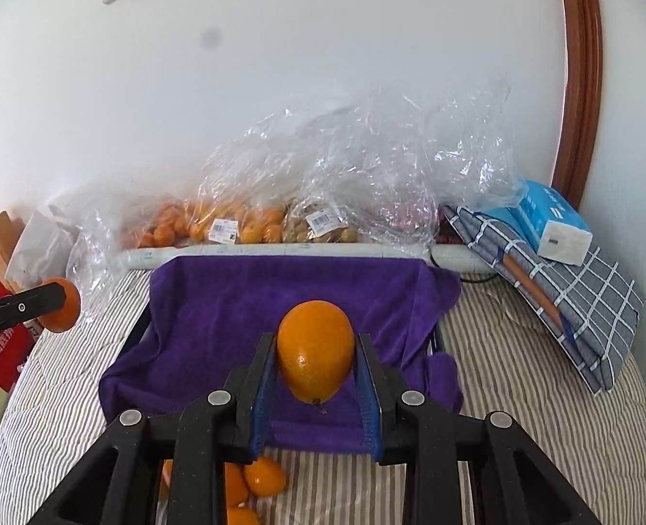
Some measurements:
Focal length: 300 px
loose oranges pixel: <257, 482>
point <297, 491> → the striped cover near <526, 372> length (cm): 25.2
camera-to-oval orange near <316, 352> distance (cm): 10.6
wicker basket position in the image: No wicker basket in this image
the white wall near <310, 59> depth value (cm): 37.2
